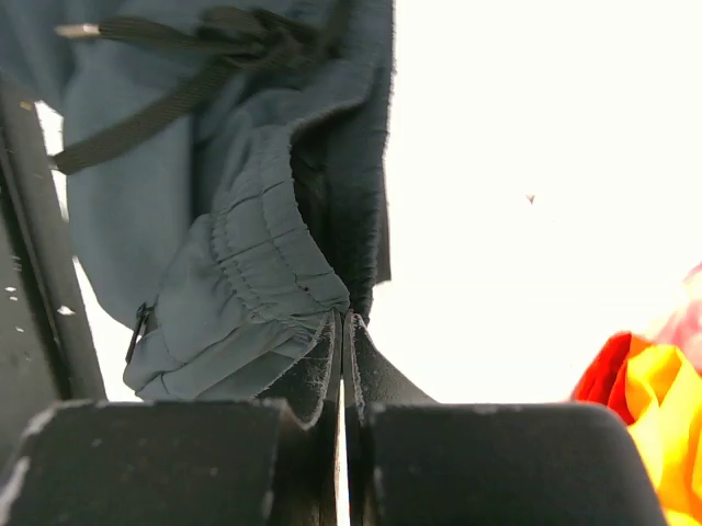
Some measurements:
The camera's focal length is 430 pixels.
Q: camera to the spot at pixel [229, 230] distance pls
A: approximately 17.5cm
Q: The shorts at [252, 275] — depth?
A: approximately 17.4cm
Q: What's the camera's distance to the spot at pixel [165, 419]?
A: approximately 3.4cm
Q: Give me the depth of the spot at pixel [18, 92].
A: approximately 21.8cm
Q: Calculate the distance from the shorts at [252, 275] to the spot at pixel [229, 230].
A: approximately 2.1cm
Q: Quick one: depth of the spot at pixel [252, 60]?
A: approximately 22.4cm
